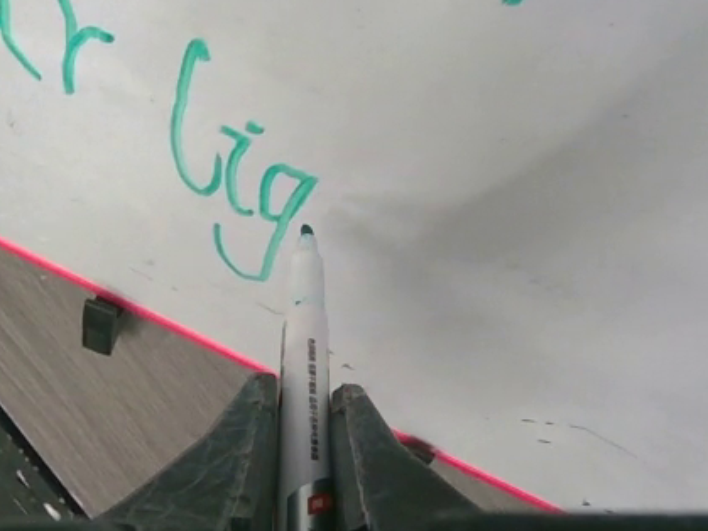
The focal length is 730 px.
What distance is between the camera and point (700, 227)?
162 mm

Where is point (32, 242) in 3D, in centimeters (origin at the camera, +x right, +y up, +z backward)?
(-13.0, 0.9, -29.1)

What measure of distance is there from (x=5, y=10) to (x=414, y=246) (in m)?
0.125

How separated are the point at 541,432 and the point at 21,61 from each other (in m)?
0.204

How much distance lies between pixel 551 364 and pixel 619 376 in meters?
0.019

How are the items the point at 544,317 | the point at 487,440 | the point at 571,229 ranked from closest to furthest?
the point at 571,229 < the point at 544,317 < the point at 487,440

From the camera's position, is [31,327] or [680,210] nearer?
[680,210]

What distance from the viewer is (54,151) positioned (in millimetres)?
233

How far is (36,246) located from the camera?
0.292m

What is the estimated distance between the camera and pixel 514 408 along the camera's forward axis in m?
0.251

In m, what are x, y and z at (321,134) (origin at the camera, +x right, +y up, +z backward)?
(-0.008, 0.032, -0.183)

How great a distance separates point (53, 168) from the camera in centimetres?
24.1

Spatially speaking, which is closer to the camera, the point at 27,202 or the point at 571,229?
the point at 571,229

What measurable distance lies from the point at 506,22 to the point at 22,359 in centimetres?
28.2

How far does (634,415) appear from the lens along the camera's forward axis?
0.228 metres

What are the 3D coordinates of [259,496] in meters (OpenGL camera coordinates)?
(-0.012, -0.030, -0.093)

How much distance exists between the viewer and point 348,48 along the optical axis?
0.160 metres

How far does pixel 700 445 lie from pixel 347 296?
0.119 metres

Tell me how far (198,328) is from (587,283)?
163mm

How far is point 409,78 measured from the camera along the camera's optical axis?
0.524 ft

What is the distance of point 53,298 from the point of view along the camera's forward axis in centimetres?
33.0

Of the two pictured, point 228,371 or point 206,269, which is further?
point 228,371

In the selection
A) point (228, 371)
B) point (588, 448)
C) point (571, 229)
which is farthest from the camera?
point (228, 371)
